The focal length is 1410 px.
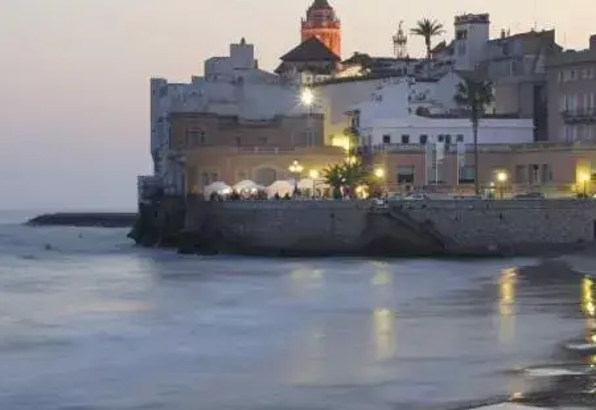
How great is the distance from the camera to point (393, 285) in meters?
65.6

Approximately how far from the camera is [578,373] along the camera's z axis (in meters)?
30.8

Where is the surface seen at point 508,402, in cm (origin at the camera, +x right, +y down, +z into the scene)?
(403, 379, 2688)

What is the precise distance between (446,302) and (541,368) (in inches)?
866

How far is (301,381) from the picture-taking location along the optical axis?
3280 centimetres

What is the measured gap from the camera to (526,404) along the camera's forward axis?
26.4 meters

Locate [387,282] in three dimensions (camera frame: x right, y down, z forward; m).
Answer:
(4.33, 3.72, 67.71)

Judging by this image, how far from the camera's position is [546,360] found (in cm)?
3399

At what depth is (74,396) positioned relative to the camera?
105 ft

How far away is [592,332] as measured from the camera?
132ft

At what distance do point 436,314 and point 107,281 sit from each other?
32.6m

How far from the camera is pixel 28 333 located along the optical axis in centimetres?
4903

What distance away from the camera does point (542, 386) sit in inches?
1137

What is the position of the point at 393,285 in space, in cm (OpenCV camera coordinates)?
(444, 373, 6564)
